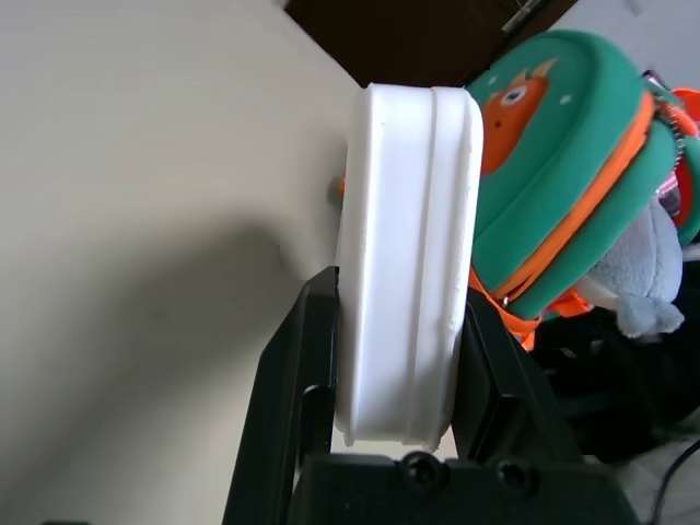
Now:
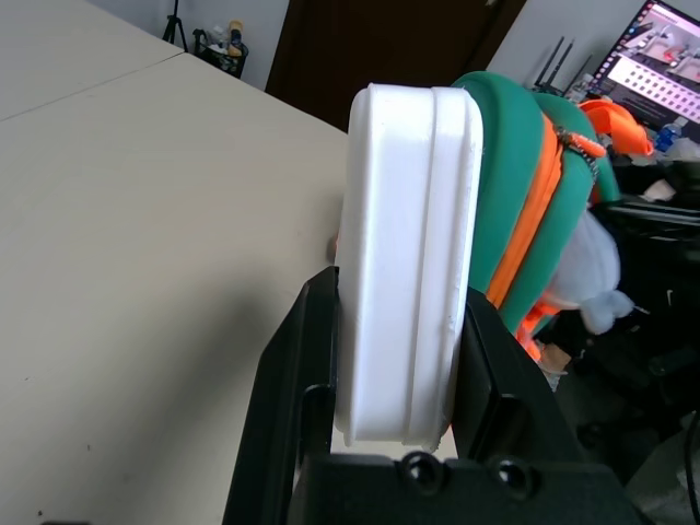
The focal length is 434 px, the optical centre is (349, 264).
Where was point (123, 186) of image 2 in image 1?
[128, 51]
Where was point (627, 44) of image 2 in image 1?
hidden
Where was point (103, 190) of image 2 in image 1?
[104, 47]
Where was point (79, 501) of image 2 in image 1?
[16, 381]
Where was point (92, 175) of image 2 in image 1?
[93, 26]
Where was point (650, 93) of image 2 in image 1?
hidden
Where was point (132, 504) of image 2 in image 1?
[85, 401]
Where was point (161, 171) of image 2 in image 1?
[174, 53]
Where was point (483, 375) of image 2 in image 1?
on the gripper
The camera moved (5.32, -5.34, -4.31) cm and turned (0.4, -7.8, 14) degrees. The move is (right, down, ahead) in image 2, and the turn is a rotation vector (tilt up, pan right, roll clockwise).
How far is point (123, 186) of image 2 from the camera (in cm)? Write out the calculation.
Same point in image 1: (128, 51)
Lens distortion: small
Without the rotation = (128, 51) rotated by (-0.4, 7.8, -14) degrees = (157, 117)
Parallax in y = 117 - 186 = -69 px
Pixels from centre = 117 - 264 = -147 px
Depth = (focal length · move down - pixels from centre · move ahead) / parallax = (434 · (-5.34) - (-147) · (-4.31)) / (-69) = (-2317.56 - 633.57) / (-69) = -2951.13 / (-69) = 42.8 cm
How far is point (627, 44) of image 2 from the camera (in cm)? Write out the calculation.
Same point in image 1: hidden, so can't triangulate
Depth by eye ≈ 149.0 cm
